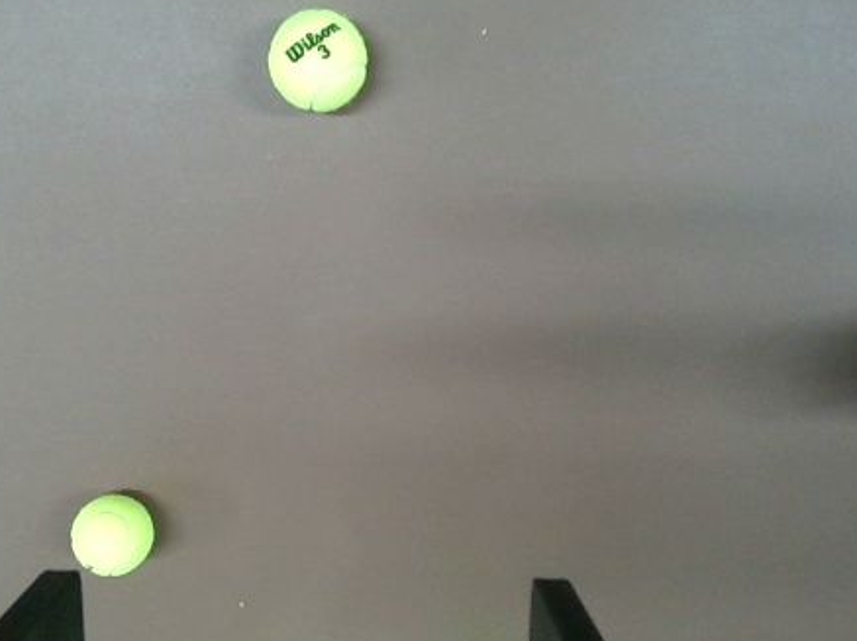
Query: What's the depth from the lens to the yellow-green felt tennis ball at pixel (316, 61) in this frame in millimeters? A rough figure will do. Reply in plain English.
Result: Looks like 510 millimetres.
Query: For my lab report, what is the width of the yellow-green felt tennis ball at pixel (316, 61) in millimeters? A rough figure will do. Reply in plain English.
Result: Looks like 69 millimetres.
